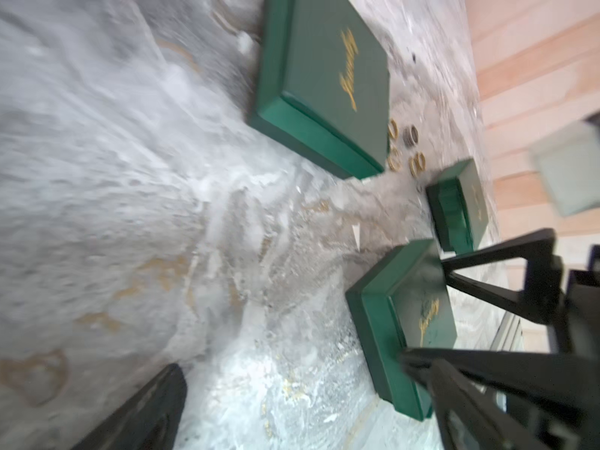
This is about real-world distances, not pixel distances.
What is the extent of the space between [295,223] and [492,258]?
0.163 metres

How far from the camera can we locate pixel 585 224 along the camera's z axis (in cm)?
50.0

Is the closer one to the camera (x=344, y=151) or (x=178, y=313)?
(x=178, y=313)

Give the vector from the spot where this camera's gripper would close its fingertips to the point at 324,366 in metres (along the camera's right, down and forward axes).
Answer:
(0.013, 0.027, 0.054)

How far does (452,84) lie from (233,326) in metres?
0.482

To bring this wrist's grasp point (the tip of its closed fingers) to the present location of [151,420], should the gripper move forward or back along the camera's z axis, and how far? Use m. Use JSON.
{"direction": "back", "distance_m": 0.019}

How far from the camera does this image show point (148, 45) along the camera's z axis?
10.5cm

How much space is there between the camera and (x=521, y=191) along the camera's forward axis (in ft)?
1.839

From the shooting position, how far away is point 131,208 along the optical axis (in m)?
0.094

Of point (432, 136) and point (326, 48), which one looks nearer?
point (326, 48)

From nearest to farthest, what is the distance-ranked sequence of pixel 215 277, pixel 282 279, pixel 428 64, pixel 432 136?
pixel 215 277 < pixel 282 279 < pixel 432 136 < pixel 428 64

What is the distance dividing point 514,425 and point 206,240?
114 millimetres

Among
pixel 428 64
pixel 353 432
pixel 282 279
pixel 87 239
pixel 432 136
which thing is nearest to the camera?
pixel 87 239

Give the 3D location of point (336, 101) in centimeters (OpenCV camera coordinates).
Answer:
(1.8, -5.7, 12.6)

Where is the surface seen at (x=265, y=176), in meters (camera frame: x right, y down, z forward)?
(-0.018, -0.024, 0.136)

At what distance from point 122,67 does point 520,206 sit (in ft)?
2.428

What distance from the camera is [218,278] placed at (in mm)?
112

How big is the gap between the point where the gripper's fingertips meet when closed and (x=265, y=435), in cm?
5.0

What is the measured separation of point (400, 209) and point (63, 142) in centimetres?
22.9

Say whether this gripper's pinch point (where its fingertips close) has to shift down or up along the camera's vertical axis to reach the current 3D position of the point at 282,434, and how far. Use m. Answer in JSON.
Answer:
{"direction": "down", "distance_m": 0.045}

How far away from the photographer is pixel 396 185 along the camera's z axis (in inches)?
9.32

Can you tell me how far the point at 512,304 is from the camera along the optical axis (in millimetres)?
185

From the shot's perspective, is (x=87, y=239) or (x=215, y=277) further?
(x=215, y=277)

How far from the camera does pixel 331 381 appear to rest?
5.90 inches

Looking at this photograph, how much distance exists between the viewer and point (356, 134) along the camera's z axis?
13.5cm

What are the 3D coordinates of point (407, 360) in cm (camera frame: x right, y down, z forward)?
(6.0, 7.2, 13.9)

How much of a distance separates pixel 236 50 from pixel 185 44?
27 millimetres
